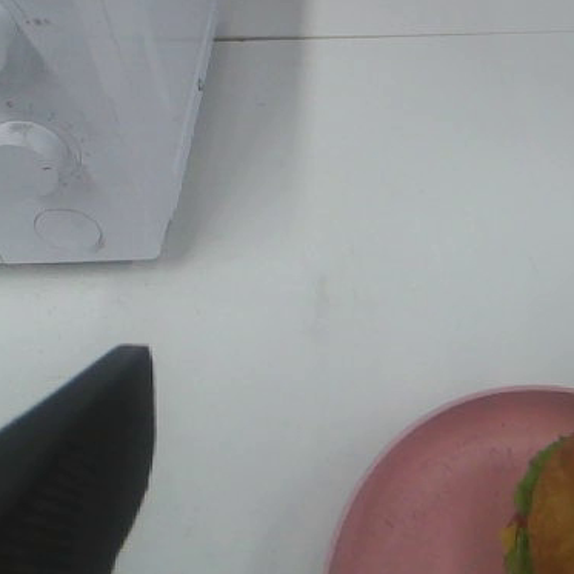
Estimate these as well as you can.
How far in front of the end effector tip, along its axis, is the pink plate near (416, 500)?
7.3 in

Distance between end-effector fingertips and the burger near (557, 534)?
7.4 in

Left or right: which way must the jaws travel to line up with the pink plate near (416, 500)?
right

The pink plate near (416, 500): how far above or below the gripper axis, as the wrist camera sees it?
down: 6.9 in

